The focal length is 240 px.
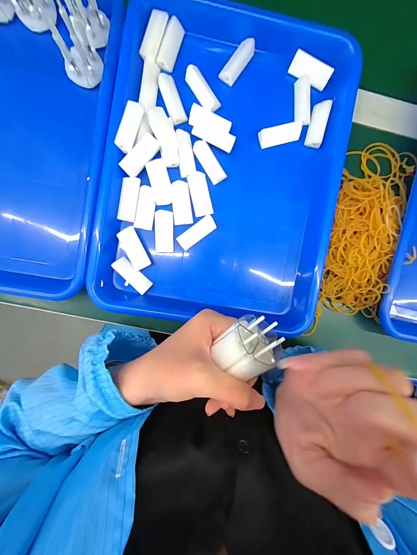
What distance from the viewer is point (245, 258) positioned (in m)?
0.277

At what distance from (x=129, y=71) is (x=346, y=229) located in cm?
28.5

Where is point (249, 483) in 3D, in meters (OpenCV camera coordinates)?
(0.029, 0.144, 0.164)

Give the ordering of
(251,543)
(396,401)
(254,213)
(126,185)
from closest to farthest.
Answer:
(396,401), (251,543), (126,185), (254,213)

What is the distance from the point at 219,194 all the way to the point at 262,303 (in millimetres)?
139

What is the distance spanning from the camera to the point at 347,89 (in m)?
0.254

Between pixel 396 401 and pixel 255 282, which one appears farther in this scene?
pixel 255 282

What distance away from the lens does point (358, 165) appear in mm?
290

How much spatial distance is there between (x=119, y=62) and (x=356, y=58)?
24.6cm

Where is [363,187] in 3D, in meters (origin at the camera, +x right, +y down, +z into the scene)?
(0.188, -0.109, 0.285)

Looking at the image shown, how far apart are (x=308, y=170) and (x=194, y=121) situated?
0.140m

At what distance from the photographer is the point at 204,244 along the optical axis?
0.887ft

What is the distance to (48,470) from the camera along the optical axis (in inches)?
7.78

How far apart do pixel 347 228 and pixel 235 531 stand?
28.2 centimetres

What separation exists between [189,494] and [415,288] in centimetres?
34.2

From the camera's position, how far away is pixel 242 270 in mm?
278

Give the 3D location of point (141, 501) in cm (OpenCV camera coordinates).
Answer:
(-4.0, 13.6, 14.3)

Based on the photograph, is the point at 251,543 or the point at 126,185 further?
the point at 126,185

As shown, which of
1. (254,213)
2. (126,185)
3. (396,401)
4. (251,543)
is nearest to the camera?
(396,401)

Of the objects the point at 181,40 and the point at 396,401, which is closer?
the point at 396,401

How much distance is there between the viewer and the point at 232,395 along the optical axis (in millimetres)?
156

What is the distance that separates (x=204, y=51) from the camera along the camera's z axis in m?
0.262

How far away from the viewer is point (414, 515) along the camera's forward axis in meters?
0.209
